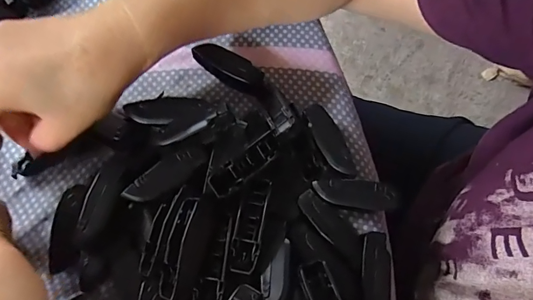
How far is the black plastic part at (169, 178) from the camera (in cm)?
24.5
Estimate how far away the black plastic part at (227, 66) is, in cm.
29.3
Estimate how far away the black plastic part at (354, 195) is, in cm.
25.7
